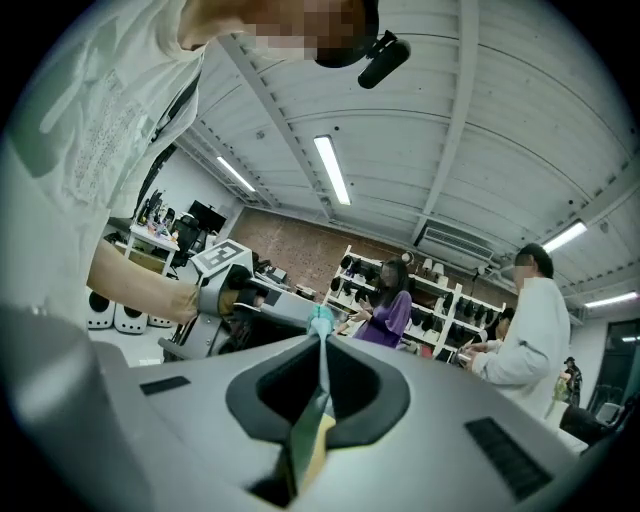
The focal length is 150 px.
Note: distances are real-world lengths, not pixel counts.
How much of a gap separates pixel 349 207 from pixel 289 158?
5.237 ft

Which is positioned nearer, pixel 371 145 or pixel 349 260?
pixel 371 145

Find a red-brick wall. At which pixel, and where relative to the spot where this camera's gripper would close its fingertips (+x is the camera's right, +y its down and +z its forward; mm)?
[295,245], offset (-723, -432, 3879)

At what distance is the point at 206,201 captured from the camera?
389.7cm

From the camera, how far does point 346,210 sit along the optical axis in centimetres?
338.5

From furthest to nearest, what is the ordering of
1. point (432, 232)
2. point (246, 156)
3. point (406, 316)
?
point (246, 156) → point (432, 232) → point (406, 316)

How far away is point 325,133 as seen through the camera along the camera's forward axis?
66.22 inches

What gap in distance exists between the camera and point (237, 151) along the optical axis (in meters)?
2.71

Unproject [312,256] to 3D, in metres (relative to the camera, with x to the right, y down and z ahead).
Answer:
(-0.253, -0.077, 3.706)

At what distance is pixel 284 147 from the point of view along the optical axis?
2.21 m

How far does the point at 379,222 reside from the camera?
321.9cm

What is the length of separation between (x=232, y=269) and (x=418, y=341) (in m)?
2.77

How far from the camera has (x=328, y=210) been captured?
353.3 centimetres

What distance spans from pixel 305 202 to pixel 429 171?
3030 millimetres

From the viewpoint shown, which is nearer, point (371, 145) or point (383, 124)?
point (383, 124)

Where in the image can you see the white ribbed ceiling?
[479, 120]

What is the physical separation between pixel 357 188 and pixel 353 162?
1.918 ft

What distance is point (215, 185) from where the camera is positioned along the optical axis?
3924mm

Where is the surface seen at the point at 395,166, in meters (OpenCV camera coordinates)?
(0.972, -1.249, 1.720)
